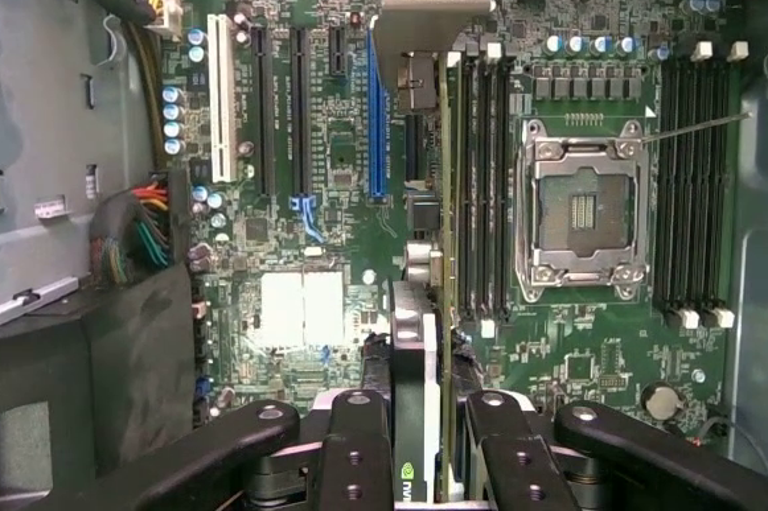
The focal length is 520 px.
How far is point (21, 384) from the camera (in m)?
0.157
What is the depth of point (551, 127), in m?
0.289
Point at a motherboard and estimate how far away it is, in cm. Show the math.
Location: (602, 29)
Endpoints: (192, 195), (731, 181)
Apparent span = √((731 - 192)² + (195 - 181)²) = 539 px
Actual span ≈ 30.1 cm
Distance from the camera = focal length · actual span / apparent span = 520 · 30.1 / 539 = 29.0 cm
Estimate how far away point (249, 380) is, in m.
0.295
